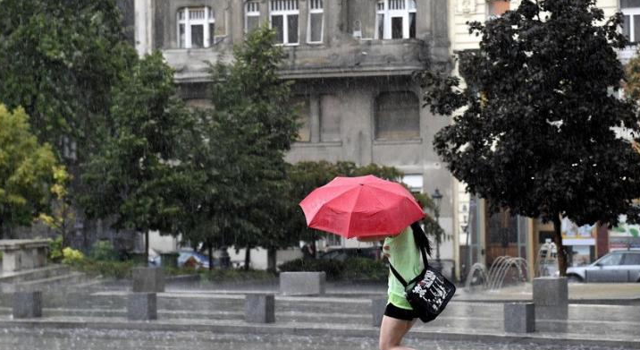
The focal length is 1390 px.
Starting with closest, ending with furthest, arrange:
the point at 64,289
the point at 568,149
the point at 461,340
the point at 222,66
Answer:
the point at 461,340, the point at 568,149, the point at 64,289, the point at 222,66

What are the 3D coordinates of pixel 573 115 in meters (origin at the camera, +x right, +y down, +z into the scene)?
(4.97, -1.16, 27.34)

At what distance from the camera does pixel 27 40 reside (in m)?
43.0

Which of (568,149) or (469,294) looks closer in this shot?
(568,149)

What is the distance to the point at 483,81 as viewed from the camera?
92.7ft

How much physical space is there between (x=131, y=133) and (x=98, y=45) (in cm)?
501

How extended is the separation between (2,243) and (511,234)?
59.9 ft

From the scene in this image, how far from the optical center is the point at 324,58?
47.1 m

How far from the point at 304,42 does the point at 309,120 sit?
2.75 meters

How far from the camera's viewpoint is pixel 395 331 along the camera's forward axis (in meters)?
10.3

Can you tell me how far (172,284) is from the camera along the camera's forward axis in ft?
123

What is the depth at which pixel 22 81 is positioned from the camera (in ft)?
142

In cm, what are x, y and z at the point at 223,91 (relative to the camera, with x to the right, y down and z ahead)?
(-287, -246, 4123)

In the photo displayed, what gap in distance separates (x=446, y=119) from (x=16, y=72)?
14479mm

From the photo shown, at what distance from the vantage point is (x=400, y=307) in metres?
10.2

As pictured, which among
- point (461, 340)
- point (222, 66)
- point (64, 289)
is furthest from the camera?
point (222, 66)

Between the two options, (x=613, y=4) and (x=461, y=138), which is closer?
(x=461, y=138)

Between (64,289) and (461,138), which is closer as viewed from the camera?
(461,138)

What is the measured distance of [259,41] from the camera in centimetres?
4146

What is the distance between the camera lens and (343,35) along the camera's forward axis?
155ft

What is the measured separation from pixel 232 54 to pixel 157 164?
7.10 m

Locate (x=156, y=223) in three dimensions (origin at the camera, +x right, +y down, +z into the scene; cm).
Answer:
(-462, 137, 3942)

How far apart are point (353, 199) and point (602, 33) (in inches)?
716
